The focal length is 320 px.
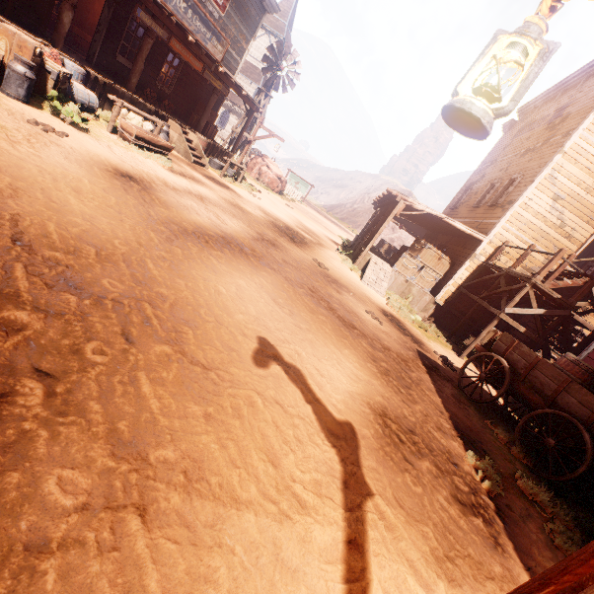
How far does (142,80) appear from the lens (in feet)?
42.7

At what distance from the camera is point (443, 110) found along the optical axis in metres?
1.38

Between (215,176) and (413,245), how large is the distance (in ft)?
30.9

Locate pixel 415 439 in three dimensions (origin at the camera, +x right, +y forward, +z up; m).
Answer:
(1.51, 3.98, -1.81)

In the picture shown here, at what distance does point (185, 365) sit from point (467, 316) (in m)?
11.9

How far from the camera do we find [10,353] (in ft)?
6.35

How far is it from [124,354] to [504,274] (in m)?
12.7

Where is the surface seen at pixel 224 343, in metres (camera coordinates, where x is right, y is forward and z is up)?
(-0.77, 3.35, -0.50)

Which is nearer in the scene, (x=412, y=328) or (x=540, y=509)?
(x=540, y=509)

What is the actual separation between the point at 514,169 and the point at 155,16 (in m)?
16.0

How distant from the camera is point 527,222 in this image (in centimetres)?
1285

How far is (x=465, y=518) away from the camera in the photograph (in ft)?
10.4

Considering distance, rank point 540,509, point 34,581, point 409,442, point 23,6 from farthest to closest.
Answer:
point 23,6
point 540,509
point 409,442
point 34,581

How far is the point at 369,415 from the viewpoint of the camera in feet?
12.5

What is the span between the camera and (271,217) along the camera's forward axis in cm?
1315

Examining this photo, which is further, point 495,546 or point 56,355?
point 495,546

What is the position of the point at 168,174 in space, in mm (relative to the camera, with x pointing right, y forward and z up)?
(-3519, 8687, 3358)

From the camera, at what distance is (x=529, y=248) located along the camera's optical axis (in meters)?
11.1

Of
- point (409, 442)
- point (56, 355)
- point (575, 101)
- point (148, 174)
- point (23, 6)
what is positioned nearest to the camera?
point (56, 355)

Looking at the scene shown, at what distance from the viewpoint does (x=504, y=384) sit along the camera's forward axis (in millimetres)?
6479

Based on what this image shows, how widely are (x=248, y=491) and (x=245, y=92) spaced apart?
1700 centimetres

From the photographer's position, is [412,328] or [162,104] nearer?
[412,328]

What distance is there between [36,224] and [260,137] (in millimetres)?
15139
